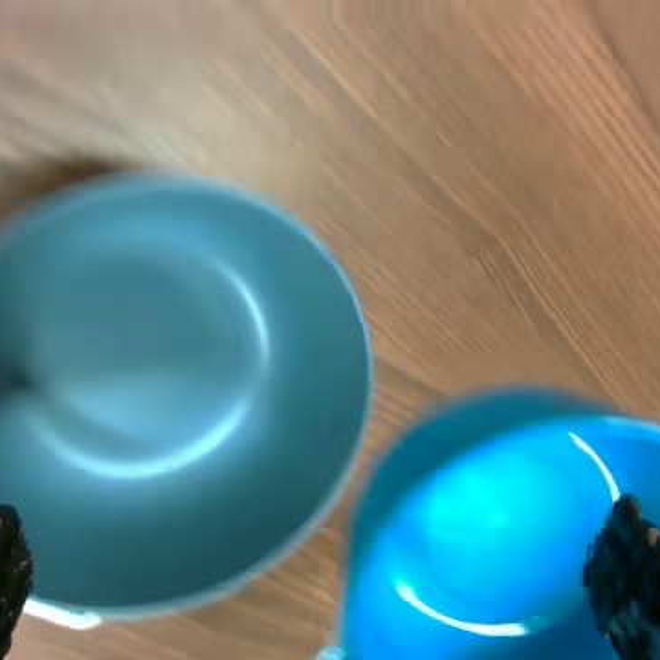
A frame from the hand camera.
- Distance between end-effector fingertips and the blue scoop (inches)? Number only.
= 2.5
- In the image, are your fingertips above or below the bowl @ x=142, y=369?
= below
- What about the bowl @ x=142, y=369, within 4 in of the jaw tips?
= no
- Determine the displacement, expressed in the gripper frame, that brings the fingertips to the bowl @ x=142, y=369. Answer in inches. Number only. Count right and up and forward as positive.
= [-3.3, -2.6, 6.7]
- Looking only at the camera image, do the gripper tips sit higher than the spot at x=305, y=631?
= yes
